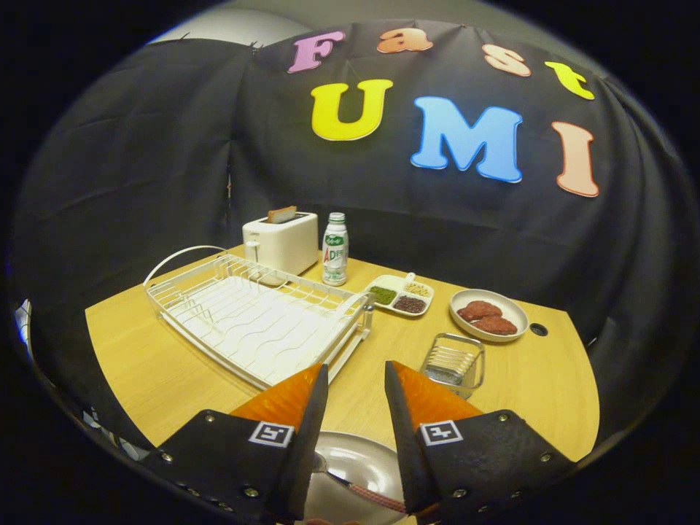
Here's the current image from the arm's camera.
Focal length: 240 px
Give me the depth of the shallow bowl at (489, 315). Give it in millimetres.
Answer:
473 mm.
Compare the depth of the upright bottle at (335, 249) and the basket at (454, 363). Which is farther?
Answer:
The upright bottle.
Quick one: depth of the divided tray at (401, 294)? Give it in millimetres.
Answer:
561 mm.
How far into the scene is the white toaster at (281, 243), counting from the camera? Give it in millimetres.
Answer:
522 mm.
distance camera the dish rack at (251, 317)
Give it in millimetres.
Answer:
440 mm.
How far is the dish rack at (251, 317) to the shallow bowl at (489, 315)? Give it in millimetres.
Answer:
522 mm.
